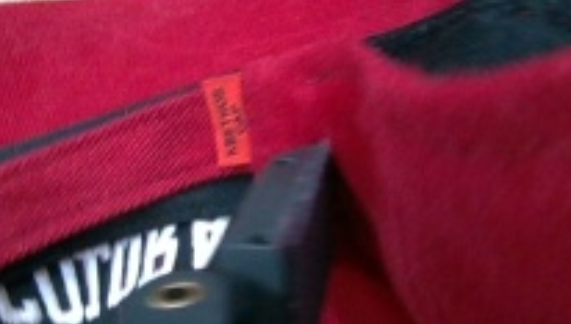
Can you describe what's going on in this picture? This is a blurry close-up of red material with a small orange tag attached near a seam. A dark, angular piece, probably part of the gripper, reaches in from the bottom, next to a black area with white lettering. More black material shows at the upper right.
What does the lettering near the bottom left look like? It is large, bold white lettering on a black background, and it appears upside down or flipped.
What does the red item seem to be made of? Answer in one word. Fabric
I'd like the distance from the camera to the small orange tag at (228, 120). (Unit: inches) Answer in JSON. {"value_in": 5.4}
